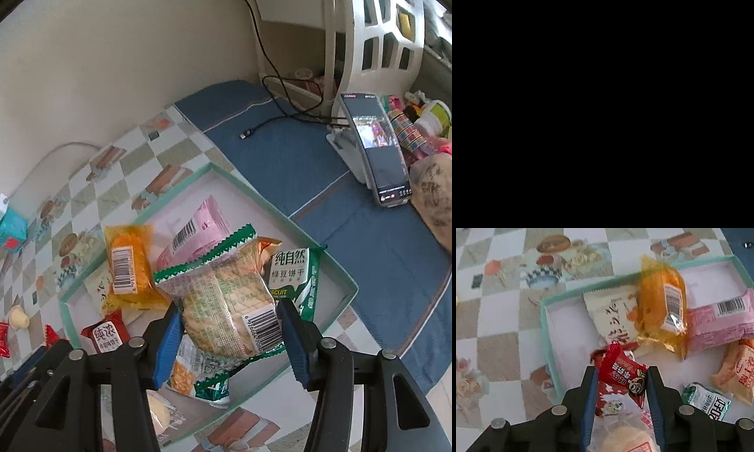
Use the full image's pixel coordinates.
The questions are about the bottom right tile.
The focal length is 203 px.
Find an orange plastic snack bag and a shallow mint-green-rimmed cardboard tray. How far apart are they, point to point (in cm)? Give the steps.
Orange plastic snack bag: pixel (662, 308), depth ~ 19.5 cm
Shallow mint-green-rimmed cardboard tray: pixel (551, 354), depth ~ 20.4 cm
Difference across the image ~ 12.3 cm
Depth difference = 20.4 - 19.5 = 0.9 cm
Total distance = sqrt(difference across the image**2 + depth difference**2) = sqrt(12.3**2 + 0.9**2) = 12.3 cm
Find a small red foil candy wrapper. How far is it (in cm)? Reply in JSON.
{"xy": [622, 374], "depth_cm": 11.8}
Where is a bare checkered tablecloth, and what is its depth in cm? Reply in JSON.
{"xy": [496, 345], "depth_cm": 22.1}
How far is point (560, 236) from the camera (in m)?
0.29
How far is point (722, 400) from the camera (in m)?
0.19
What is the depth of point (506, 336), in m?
0.23
